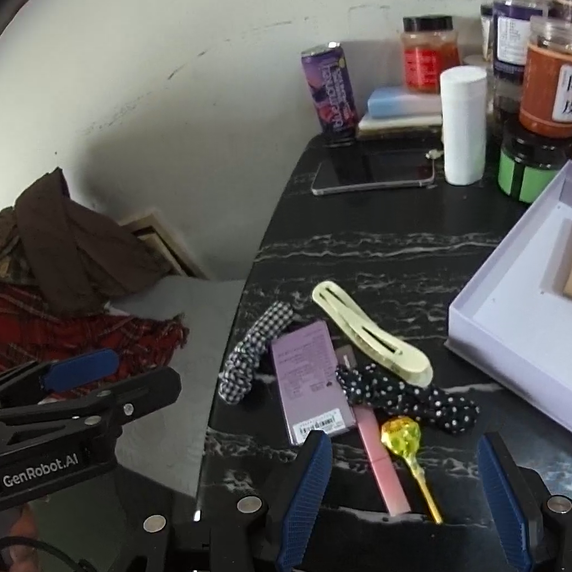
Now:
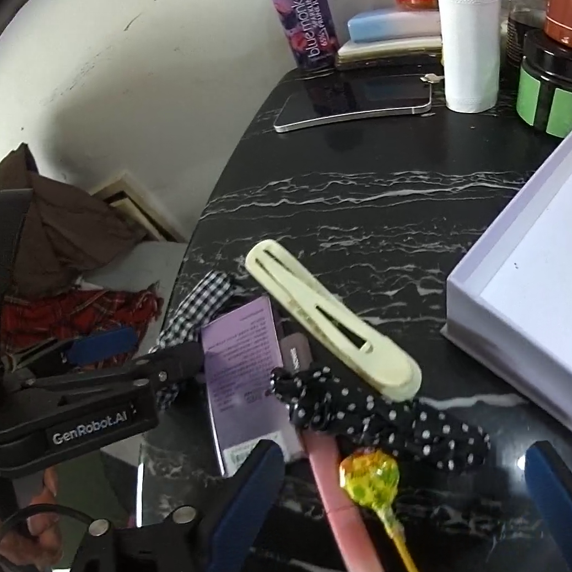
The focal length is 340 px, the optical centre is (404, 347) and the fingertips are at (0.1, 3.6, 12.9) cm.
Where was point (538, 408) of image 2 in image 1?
[511, 393]
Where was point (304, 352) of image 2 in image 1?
[351, 358]
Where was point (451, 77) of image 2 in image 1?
[448, 158]
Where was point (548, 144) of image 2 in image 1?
[520, 209]
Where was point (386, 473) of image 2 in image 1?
[413, 430]
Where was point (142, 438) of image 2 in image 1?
[209, 428]
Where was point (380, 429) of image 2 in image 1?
[408, 401]
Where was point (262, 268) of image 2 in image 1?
[324, 300]
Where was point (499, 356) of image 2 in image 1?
[485, 358]
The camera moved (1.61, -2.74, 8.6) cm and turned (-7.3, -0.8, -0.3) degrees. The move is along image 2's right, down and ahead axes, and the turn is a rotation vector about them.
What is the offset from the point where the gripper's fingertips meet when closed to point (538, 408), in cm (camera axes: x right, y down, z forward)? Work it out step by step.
Same point in image 1: (511, 393)
Lens distortion: small
Corrected for the turn = (511, 393) rotated by (7.3, 0.8, 0.3) degrees = (515, 350)
Disparity in y = 350 − 408 = -58 px
Pixels from centre = 350 − 347 = 3 px
Depth = (focal length × move down − pixels from centre × move ahead) ÷ disparity = (340 × (-2.74) − 3 × 8.6) ÷ (-58) = (-931.6 − 25.8) ÷ (-58) = -957.4 ÷ (-58) = 16.5 cm
Right of the camera ≈ 6.9 cm
Down from the camera ≈ 3.1 cm
From the fingertips = (right, down, depth) − fingertips = (6.9, 3.1, 16.5) − (0.1, 3.6, 12.9) = (6.8, -0.5, 3.6) cm
Between the fingers? no
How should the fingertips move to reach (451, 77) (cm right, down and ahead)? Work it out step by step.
Same point in image 1: (448, 158)
Lens distortion: too large to triangulate
Estimated depth ≈ 20.3 cm
Right of the camera ≈ 3.6 cm
Down from the camera ≈ -21.3 cm
From the fingertips = (right, down, depth) − fingertips = (3.6, -21.3, 20.3) − (0.1, 3.6, 12.9) = (3.5, -24.9, 7.4) cm
Between the fingers? no
